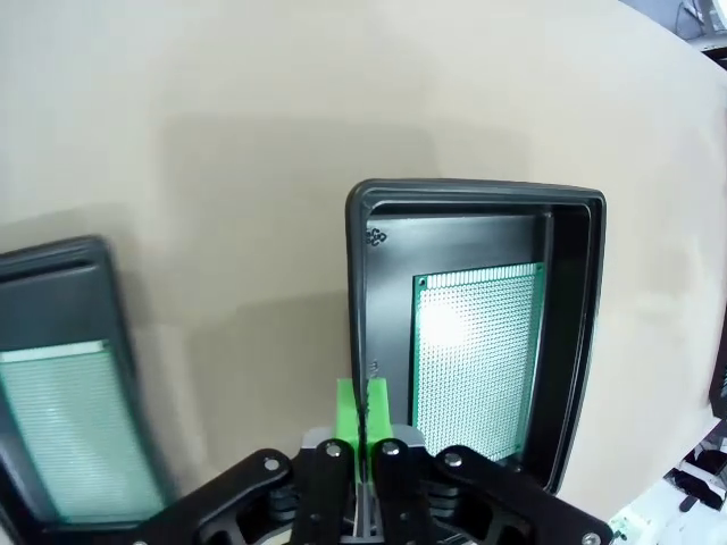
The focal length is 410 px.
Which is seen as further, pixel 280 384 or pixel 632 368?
pixel 632 368

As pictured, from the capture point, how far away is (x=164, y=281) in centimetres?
18.9

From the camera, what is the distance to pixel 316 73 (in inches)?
7.86

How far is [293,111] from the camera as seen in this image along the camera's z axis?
0.199 meters

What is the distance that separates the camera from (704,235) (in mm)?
368

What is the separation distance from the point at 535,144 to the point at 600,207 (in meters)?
0.120

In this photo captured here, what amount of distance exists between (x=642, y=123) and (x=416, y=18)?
9.54 inches

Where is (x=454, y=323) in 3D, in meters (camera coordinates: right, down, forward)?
(0.037, 0.018, 0.163)

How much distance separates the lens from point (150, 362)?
0.192 m

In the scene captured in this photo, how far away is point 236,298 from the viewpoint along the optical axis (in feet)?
0.667

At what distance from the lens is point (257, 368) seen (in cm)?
21.2

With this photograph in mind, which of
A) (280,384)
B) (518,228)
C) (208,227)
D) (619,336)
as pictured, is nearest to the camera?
(518,228)

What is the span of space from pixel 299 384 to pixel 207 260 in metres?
0.084

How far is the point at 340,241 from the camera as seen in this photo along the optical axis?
21.8 centimetres

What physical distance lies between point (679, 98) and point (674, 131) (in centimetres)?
5.1

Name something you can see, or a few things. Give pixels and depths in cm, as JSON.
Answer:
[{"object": "BCB", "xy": [471, 355], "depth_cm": 16.9}]

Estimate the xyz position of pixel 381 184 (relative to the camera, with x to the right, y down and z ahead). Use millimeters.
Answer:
(5, -27, 116)

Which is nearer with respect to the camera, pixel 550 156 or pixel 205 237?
pixel 205 237
